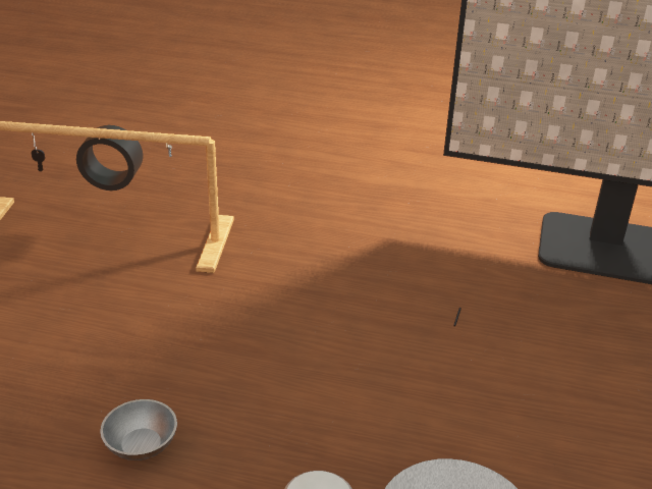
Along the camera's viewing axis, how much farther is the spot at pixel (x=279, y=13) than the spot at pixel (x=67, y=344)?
1178 mm
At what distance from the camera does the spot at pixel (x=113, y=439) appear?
1082 mm
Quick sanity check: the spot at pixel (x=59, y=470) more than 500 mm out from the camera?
yes
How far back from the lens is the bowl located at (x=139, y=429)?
1108 mm
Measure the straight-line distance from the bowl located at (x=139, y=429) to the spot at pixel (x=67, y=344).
212 mm
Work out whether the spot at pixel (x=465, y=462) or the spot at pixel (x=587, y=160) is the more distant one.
the spot at pixel (x=587, y=160)
